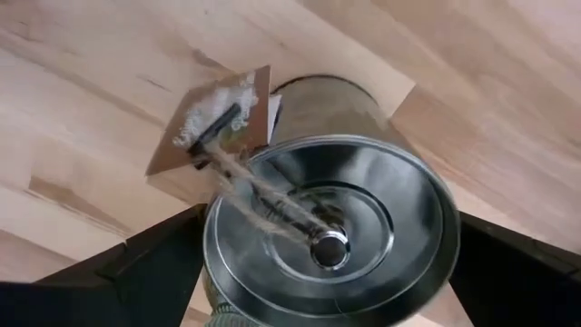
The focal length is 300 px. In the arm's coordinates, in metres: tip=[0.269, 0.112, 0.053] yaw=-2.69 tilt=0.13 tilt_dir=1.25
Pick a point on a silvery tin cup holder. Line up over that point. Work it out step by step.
Silvery tin cup holder: pixel (331, 222)
Where the gripper would land: (323, 215)
Error right in the image ≈ 0.002 m
Error up in the image ≈ 0.013 m, after correcting for the viewing angle (in raw pixels, the point is below the landing spot)
Image right, in the arm's axes = (cos(yaw), sin(yaw)) = (cos(-2.69), sin(-2.69)) = (-0.900, -0.436)
Image up, in the arm's axes = (-sin(yaw), cos(yaw)) = (0.436, -0.900)
Move = error right * image right + error up * image up = 0.002 * (-0.900, -0.436) + 0.013 * (0.436, -0.900) = (0.004, -0.013) m
Target = tip + move = (0.269, 0.112) + (0.004, -0.013) = (0.273, 0.099) m
Length of the move = sqrt(0.004^2 + (-0.013)^2) = 0.014 m
Already lined up (within 0.02 m)? 0.014 < 0.02, so yes
